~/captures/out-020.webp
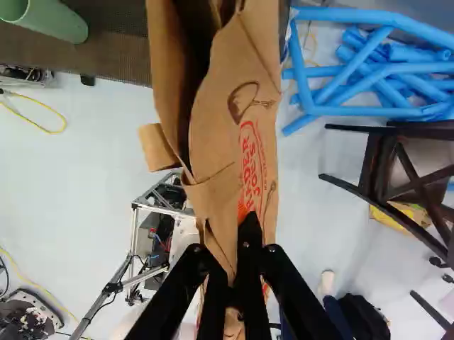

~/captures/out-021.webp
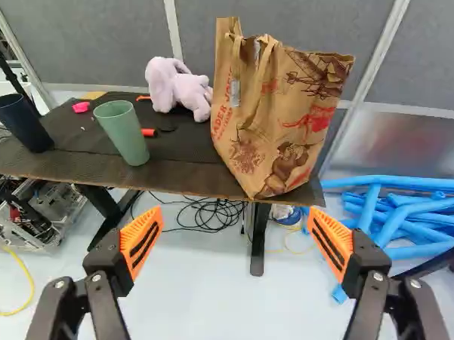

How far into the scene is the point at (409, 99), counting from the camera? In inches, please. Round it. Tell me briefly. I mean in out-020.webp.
It's about 43 inches away.
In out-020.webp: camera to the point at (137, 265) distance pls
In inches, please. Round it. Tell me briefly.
I'd say 31 inches.
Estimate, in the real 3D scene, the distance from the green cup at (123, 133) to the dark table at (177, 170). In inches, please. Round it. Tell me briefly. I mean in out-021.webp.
That's roughly 6 inches.
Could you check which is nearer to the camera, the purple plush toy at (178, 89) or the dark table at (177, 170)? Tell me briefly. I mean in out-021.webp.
It looks like the dark table is nearer.
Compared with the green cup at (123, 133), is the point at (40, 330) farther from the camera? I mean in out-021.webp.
no
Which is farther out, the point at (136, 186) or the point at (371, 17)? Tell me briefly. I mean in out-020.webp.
I'd go with the point at (136, 186).
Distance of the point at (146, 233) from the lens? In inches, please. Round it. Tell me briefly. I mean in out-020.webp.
The camera is 31 inches from the point at (146, 233).
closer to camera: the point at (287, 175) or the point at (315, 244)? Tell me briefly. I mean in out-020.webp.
The point at (287, 175) is nearer the lens.
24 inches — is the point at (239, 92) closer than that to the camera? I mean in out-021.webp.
yes
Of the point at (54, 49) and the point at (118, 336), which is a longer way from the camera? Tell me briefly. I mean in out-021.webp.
The point at (54, 49), by depth.
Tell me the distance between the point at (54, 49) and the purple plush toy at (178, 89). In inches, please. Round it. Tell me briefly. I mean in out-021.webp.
I get 29 inches.
